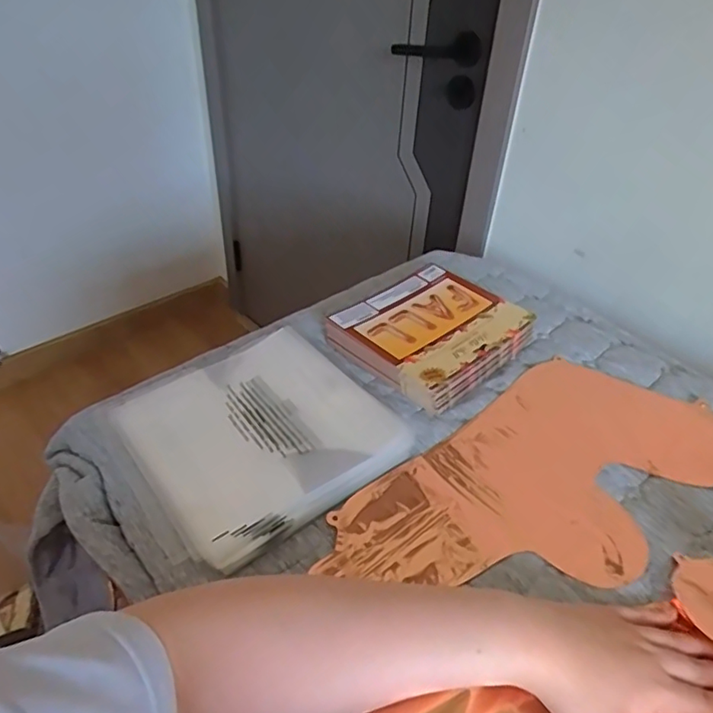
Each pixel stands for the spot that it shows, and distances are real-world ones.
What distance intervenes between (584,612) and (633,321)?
637 millimetres

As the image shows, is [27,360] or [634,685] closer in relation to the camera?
[634,685]

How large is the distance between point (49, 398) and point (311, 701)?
1349 millimetres

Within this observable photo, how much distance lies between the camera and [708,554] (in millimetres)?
476

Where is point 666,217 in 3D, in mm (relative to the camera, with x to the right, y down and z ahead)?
(464, -209, 844)

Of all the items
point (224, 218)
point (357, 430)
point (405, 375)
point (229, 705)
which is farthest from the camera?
point (224, 218)

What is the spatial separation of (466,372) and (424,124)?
2.185 feet

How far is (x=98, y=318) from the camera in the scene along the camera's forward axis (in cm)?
157.9

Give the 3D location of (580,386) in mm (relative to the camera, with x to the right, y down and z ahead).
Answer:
(248, 33, 623)

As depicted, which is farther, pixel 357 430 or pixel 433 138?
pixel 433 138

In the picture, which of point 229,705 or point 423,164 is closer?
point 229,705

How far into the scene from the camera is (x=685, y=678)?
38.2 cm

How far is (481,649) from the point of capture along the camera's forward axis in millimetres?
364

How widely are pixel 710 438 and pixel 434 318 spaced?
31.2 cm

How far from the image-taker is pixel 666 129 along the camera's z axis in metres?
0.798

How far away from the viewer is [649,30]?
2.496 feet

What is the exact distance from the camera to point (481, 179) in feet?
3.312

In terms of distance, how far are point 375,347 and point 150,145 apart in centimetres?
64.2

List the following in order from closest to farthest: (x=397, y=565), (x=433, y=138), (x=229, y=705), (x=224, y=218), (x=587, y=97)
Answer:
(x=229, y=705) < (x=397, y=565) < (x=587, y=97) < (x=433, y=138) < (x=224, y=218)

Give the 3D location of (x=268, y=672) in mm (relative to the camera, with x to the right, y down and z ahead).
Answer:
(-55, 197, 351)

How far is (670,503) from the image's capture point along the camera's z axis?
518 millimetres

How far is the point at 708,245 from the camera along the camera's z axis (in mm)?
815

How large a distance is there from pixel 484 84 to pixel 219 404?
28.08 inches
